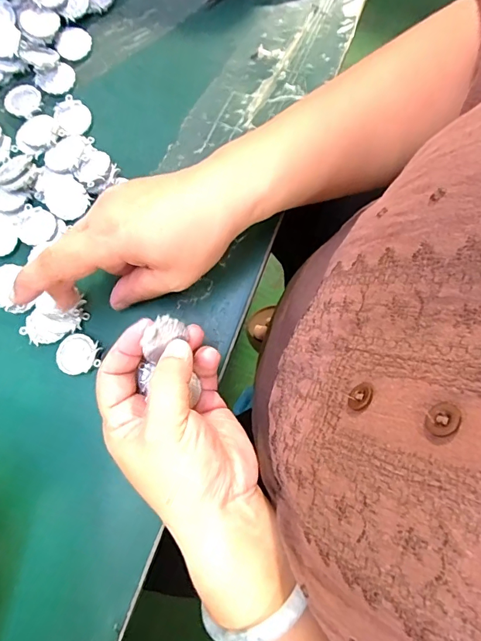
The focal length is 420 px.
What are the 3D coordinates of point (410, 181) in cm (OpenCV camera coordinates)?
(8.3, -6.8, 20.5)

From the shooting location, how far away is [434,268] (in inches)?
6.82

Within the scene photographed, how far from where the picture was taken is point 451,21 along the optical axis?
0.830 feet

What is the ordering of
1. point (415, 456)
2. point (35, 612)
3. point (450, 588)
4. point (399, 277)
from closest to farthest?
point (450, 588) < point (415, 456) < point (399, 277) < point (35, 612)

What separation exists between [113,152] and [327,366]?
227mm

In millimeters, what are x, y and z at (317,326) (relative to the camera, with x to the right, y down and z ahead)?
(40, 3, 219)

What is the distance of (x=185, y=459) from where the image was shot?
0.205 meters

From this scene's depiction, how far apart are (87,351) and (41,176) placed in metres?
0.132

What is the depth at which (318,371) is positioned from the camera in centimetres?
21.0

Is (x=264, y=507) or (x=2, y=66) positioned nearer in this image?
(x=264, y=507)

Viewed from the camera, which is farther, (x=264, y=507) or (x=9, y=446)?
(x=9, y=446)

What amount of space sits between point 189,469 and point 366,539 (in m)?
0.087

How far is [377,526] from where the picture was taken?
0.154m

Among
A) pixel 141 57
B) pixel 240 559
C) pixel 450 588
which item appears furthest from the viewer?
pixel 141 57

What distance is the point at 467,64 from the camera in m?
0.246

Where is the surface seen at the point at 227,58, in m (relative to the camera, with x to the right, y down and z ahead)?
(-0.010, -0.204, 0.329)

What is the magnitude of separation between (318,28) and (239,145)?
16.1 cm

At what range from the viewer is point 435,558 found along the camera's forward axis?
0.136m

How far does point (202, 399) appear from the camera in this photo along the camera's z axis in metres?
0.255

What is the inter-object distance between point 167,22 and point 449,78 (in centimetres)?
22.7

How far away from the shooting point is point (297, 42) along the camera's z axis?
0.331 m

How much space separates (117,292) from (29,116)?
16.3 cm

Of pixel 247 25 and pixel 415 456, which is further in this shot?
pixel 247 25
